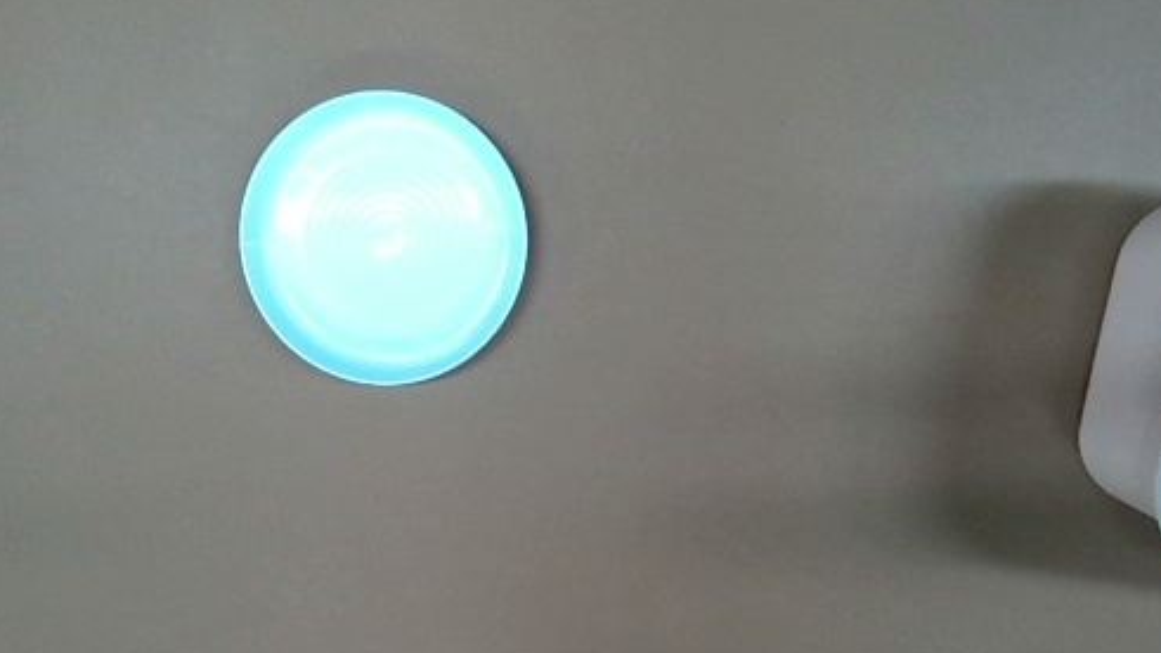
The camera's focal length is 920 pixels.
Width-wise, the light blue plate at column 381, row 223 comes in at 7 inches.
From where the picture was taken, the light blue plate at column 381, row 223 is about 23 inches away.
